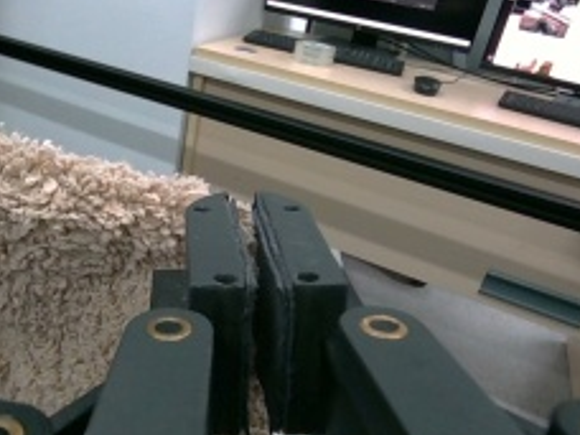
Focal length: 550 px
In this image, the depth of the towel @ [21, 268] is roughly 0.5 ft.
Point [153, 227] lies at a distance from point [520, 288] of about 4.4 ft.
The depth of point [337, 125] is 4.4 ft.
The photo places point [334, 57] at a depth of 4.9 ft.
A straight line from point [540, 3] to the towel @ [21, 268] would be 5.1 ft long.
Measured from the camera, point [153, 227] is 0.4 ft away.
